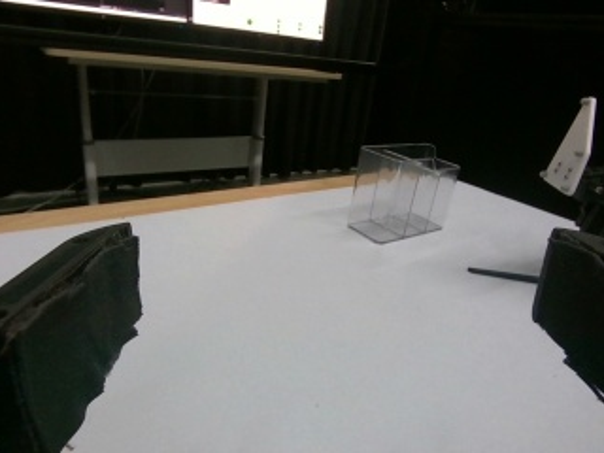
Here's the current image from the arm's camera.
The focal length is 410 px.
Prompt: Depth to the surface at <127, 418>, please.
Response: 8.9in.

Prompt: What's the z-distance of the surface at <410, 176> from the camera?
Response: 18.3in.

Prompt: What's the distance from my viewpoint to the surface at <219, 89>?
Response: 82.5in.

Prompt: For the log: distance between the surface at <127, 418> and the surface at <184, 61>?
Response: 47.9in.

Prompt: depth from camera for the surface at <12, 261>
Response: 13.8in.

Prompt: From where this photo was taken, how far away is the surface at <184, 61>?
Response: 49.0in.

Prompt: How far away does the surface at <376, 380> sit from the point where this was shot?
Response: 11.0in.

